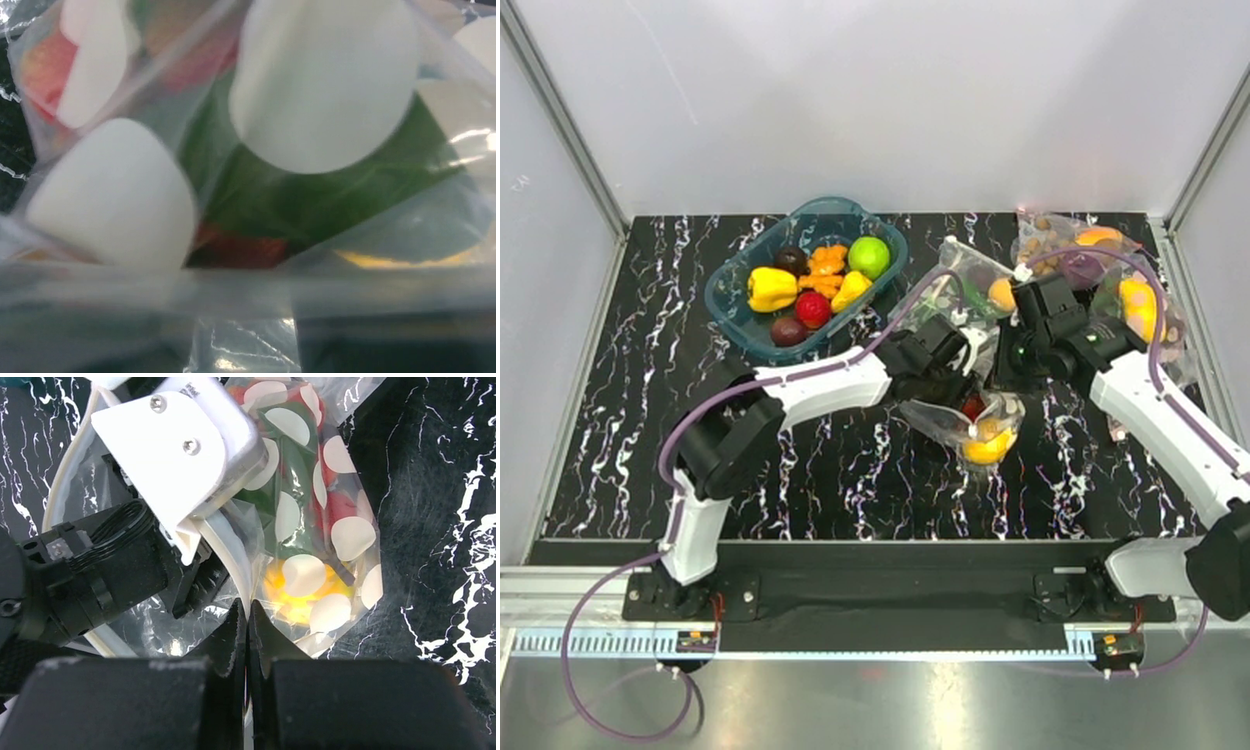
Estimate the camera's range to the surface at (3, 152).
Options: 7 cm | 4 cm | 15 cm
15 cm
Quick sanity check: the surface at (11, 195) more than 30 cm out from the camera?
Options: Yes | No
No
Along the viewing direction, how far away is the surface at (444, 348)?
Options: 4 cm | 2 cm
4 cm
